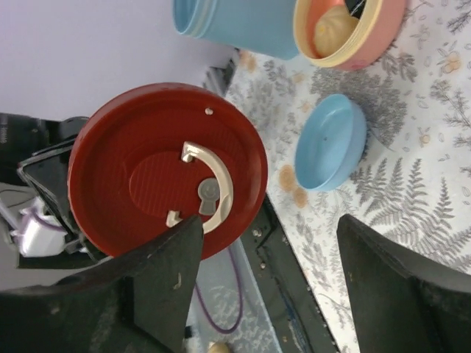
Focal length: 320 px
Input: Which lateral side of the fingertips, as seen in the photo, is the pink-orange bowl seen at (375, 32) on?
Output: right
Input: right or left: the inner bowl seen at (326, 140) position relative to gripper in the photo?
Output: right
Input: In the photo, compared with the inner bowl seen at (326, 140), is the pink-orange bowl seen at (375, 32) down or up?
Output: up
